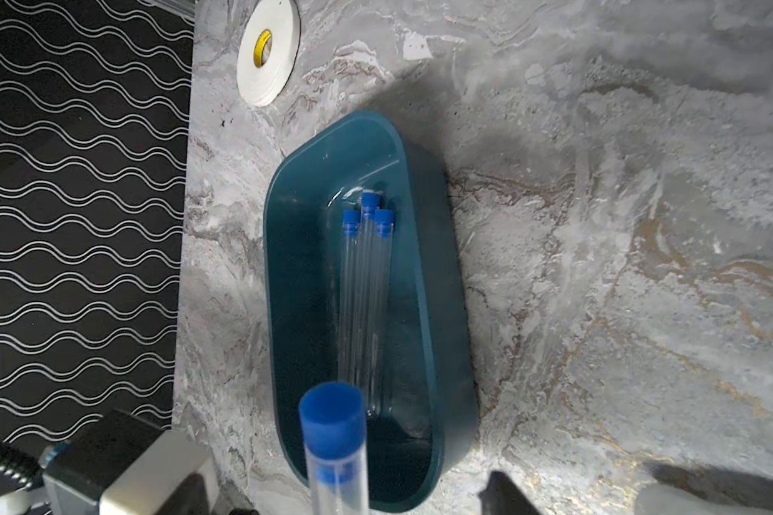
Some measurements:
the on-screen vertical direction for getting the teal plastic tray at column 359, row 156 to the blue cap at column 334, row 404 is down
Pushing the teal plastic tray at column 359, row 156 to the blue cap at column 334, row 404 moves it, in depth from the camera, closer
